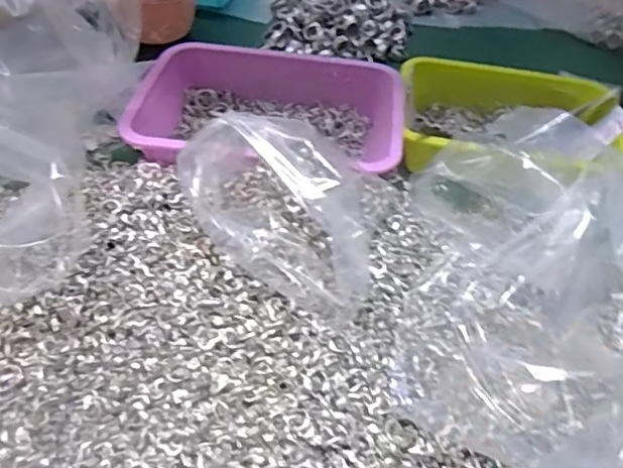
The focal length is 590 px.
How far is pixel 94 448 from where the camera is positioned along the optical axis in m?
0.44

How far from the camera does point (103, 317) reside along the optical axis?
1.646 ft

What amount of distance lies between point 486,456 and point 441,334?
0.342 ft

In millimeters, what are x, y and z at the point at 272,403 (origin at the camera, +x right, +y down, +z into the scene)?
(-29, 126, 438)

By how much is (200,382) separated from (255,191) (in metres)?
0.18

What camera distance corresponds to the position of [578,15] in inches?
40.67

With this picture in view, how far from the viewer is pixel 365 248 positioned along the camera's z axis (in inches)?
20.44

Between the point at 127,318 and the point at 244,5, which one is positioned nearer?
the point at 127,318

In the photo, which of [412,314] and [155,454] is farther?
[412,314]

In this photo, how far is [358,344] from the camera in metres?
0.47

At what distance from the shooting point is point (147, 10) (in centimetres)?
85.2

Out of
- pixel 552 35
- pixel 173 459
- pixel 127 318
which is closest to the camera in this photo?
pixel 173 459

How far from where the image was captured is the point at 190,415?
450mm

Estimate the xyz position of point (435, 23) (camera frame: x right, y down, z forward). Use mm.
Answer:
(215, -363, 1019)

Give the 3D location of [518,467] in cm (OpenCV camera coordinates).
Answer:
(14.6, 16.5, 41.8)

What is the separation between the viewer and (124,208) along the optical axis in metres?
0.56

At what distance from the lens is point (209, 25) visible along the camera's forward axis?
38.12 inches

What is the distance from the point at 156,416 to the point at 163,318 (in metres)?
0.08

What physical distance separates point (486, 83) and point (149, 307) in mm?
521

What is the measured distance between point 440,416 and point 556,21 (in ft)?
2.77

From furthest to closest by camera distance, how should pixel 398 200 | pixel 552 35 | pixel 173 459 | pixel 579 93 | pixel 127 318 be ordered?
pixel 552 35 → pixel 579 93 → pixel 398 200 → pixel 127 318 → pixel 173 459

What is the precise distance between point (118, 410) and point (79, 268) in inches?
5.27

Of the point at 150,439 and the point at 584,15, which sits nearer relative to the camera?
the point at 150,439
